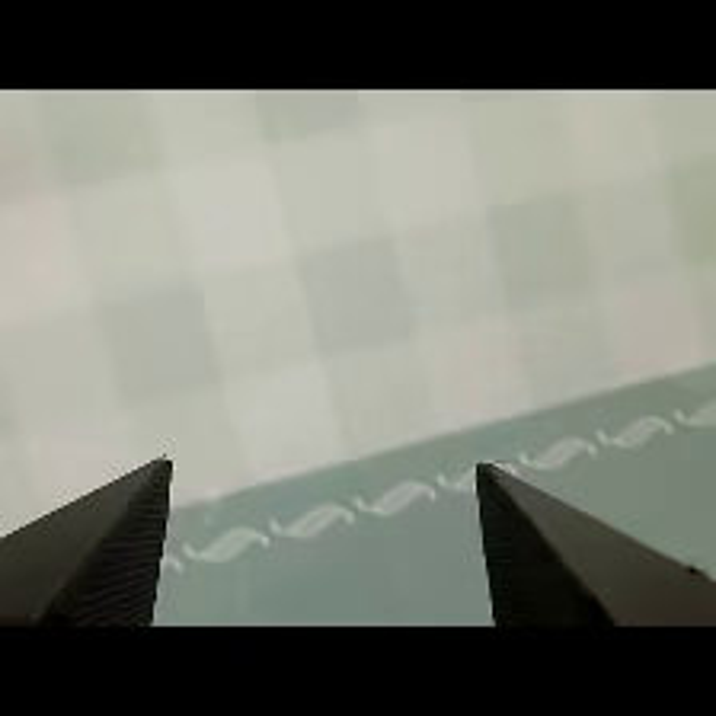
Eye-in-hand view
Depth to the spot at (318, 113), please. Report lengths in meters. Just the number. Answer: 0.296
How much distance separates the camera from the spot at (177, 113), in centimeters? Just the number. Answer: 29.0
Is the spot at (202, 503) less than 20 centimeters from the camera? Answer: No.
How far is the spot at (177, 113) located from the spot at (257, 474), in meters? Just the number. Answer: 0.142
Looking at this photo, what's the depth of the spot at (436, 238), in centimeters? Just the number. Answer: 30.6
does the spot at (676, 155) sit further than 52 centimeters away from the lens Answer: No.
